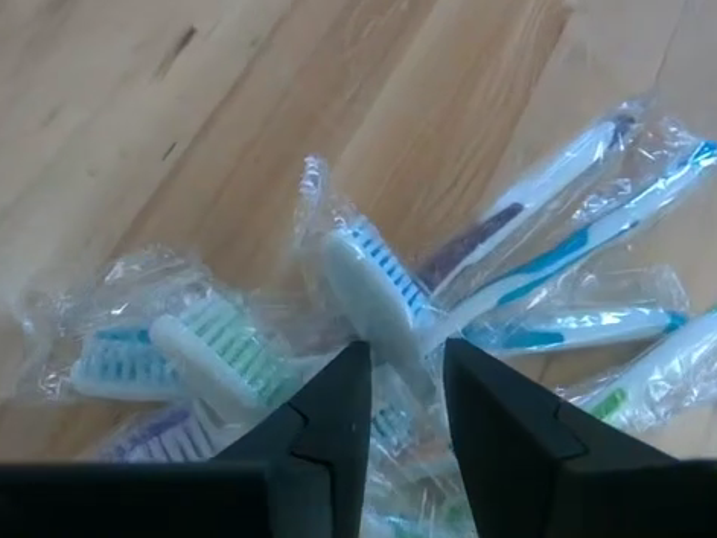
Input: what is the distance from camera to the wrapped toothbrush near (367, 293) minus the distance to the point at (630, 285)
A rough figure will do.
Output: -59 mm
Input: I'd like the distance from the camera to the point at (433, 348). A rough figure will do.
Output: 117 mm
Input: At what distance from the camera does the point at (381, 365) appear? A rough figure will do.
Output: 118 mm
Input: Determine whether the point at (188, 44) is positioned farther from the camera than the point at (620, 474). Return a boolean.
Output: true
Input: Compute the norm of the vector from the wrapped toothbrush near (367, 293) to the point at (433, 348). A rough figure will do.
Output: 21 mm
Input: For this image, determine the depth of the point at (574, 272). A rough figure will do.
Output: 161 mm
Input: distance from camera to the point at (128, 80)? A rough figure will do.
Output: 124 mm
